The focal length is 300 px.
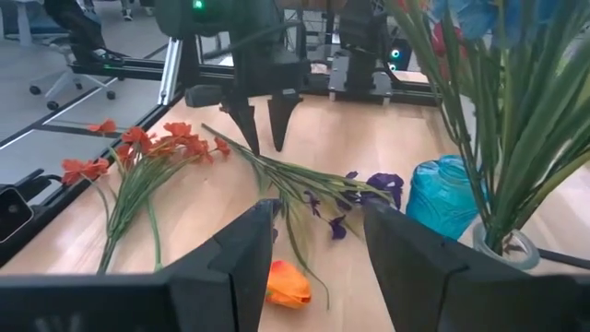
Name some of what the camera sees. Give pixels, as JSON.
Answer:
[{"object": "turquoise glass vase", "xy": [442, 195]}]

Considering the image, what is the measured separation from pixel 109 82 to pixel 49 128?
2.410 feet

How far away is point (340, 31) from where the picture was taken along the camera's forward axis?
54.8cm

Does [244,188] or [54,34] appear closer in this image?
[244,188]

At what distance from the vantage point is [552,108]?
0.146 m

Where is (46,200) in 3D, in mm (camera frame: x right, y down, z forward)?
(-284, 42, 341)

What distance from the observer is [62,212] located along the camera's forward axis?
13.52 inches

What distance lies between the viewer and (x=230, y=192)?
376mm

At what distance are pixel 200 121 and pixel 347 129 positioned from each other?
0.252 meters

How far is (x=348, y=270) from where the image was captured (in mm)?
292

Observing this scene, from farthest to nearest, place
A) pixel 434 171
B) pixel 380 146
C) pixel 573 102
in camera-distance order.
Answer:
pixel 380 146, pixel 434 171, pixel 573 102

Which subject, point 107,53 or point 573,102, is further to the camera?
point 107,53

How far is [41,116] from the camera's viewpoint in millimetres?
2033

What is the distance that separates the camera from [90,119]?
79.52 inches

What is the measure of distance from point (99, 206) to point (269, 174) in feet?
0.678

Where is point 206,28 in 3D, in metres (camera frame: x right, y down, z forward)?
(-0.090, -0.138, 0.303)

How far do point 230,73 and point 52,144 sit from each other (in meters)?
1.740

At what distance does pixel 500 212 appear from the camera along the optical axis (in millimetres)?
180
